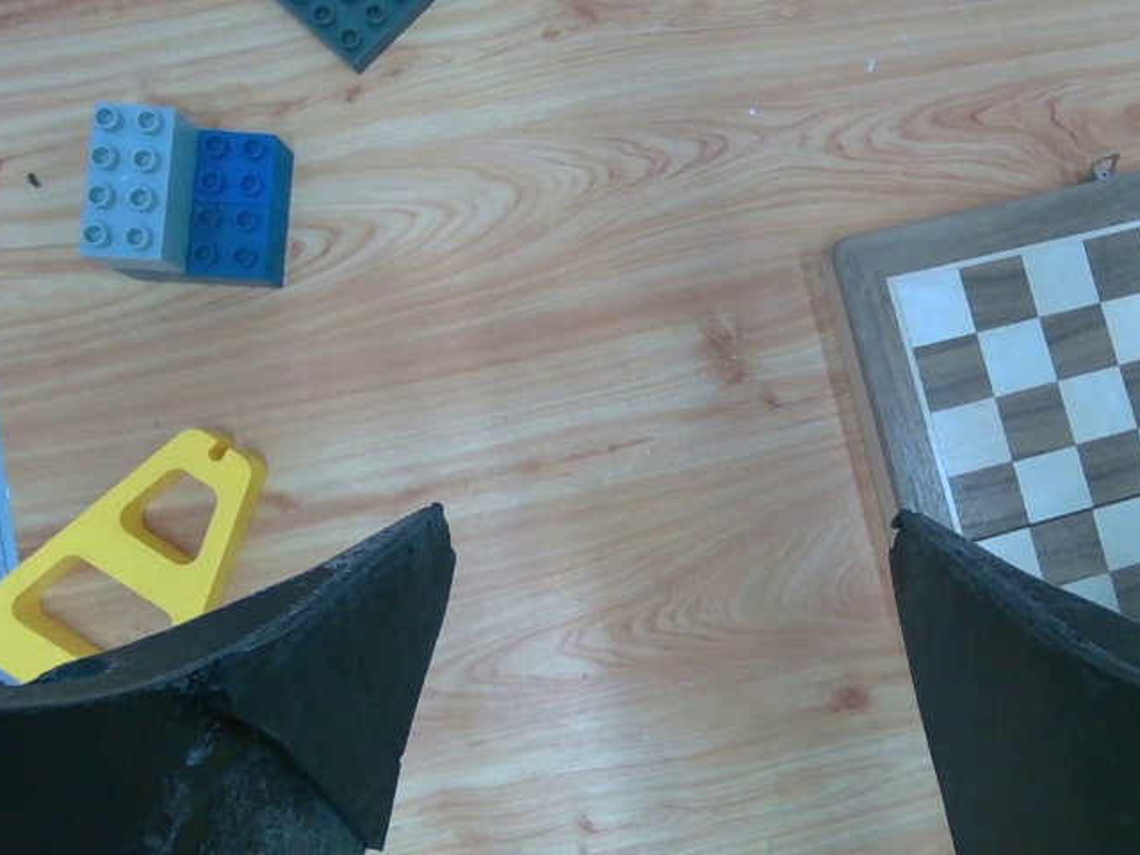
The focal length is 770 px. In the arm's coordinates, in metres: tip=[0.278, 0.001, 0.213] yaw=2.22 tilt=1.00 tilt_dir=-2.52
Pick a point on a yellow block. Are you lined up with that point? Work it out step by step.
Yellow block: at (6, 627)
Where the gripper would land, going straight down: (654, 522)
Error right in the image ~ -0.265 m
Error up in the image ~ -0.046 m
Image right, in the arm's axes = (cos(yaw), sin(yaw)) = (cos(2.22), sin(2.22)) = (-0.605, 0.797)
Image up, in the arm's axes = (-sin(yaw), cos(yaw)) = (-0.797, -0.605)
Move = error right * image right + error up * image up = -0.265 * (-0.605, 0.797) + (-0.046) * (-0.797, -0.605) = (0.197, -0.183) m
New position = tip + move = (0.278, 0.001) + (0.197, -0.183) = (0.475, -0.182) m
Length of the move = sqrt(0.197**2 + (-0.183)**2) = 0.269 m
Lined up (within 0.02 m)? 0.269 >= 0.02, so no
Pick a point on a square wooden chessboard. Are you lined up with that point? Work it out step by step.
Square wooden chessboard: at (1128, 342)
Where the gripper would land, going straight down: (654, 522)
Error right in the image ~ 0.214 m
Error up in the image ~ 0.082 m
Image right, in the arm's axes = (cos(yaw), sin(yaw)) = (cos(2.22), sin(2.22)) = (-0.605, 0.797)
Image up, in the arm's axes = (-sin(yaw), cos(yaw)) = (-0.797, -0.605)
Move = error right * image right + error up * image up = 0.214 * (-0.605, 0.797) + 0.082 * (-0.797, -0.605) = (-0.195, 0.121) m
New position = tip + move = (0.278, 0.001) + (-0.195, 0.121) = (0.083, 0.122) m
Length of the move = sqrt((-0.195)**2 + 0.121**2) = 0.229 m
Lined up (within 0.02 m)? 0.229 >= 0.02, so no
